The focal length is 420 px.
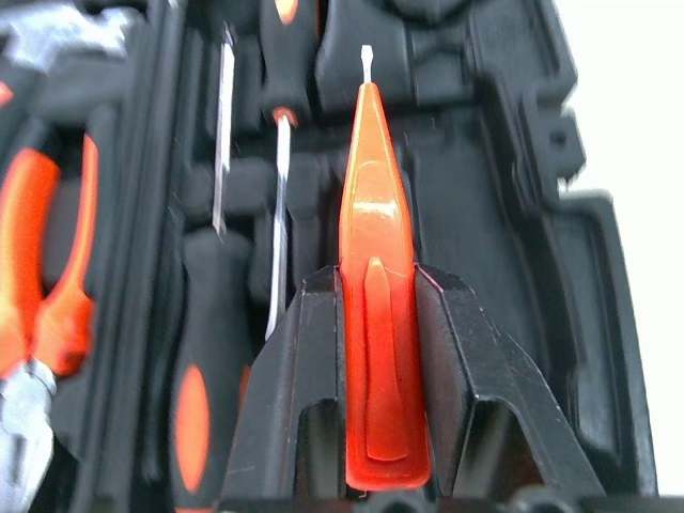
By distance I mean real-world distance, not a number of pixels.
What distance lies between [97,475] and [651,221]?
195 millimetres

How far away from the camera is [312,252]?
5.55 inches

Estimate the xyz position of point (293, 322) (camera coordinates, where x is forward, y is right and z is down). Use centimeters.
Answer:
(7.5, -0.8, 1.1)

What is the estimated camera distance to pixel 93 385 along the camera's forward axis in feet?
0.436

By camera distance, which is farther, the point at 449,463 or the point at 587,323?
the point at 587,323

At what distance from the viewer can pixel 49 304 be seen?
5.75 inches

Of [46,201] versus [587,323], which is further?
[46,201]

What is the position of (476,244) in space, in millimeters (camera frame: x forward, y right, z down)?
(141, 45, -5)

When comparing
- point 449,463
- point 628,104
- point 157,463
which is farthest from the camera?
point 628,104

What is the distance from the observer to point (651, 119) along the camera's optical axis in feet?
0.503

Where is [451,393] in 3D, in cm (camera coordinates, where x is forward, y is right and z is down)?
(6.5, 1.7, 2.1)

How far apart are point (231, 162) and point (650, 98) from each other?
0.158 m

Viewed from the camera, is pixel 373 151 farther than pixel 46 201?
No

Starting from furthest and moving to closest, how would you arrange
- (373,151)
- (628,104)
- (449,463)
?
(628,104)
(373,151)
(449,463)

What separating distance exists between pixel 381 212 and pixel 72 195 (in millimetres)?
139

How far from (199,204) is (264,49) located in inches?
2.69

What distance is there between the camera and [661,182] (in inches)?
5.75

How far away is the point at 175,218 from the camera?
150 mm

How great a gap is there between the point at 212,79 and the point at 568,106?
5.58 inches

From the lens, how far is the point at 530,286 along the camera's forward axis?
0.431ft

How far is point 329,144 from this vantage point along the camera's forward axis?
6.06 inches

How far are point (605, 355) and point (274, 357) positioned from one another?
0.090 m

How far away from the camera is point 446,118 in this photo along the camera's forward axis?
0.157 m
